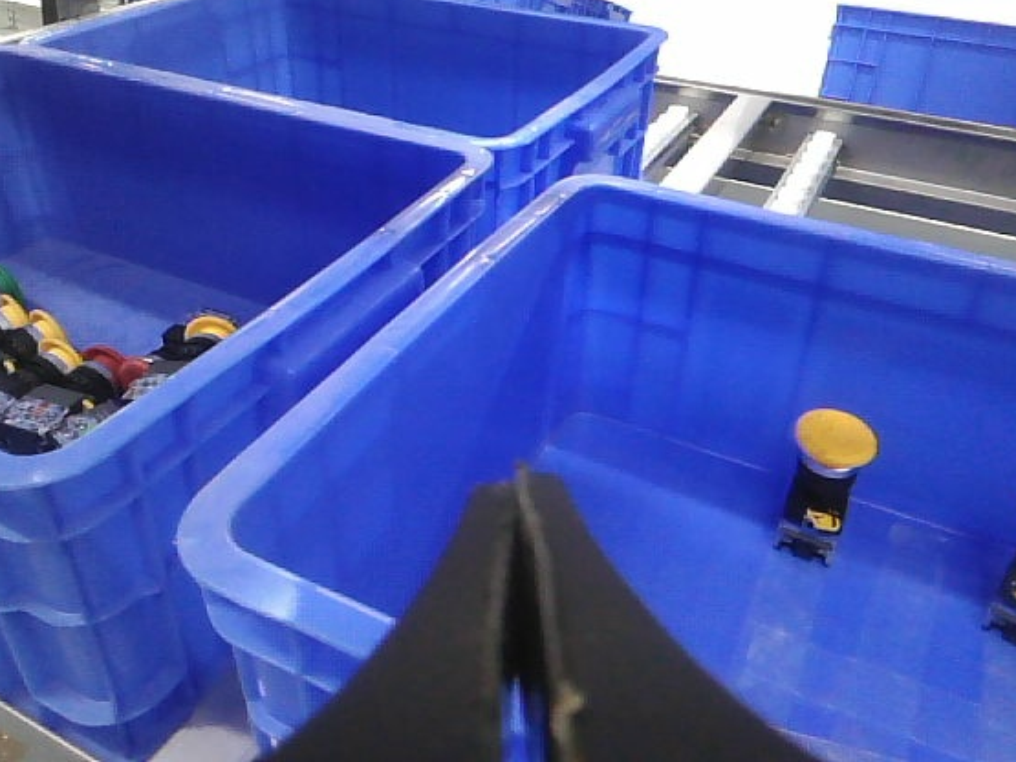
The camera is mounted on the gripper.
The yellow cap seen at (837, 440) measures 39 millimeters across.
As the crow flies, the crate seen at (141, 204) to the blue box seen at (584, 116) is 334 millimeters.
